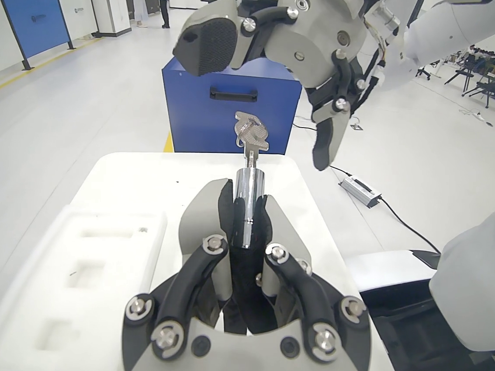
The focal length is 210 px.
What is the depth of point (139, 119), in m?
1.999
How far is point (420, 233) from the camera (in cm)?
135.6
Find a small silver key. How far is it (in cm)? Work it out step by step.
Pixel: (252, 133)
Edges: (236, 139), (266, 138)
Span in the image = √((266 - 236)² + (139 - 138)²) = 30 px
Physical span ≈ 2.1 cm
Distance from the camera = focal length · physical span / span in the image = 210 · 2.1 / 30 = 14.7 cm
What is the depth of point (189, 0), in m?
5.463
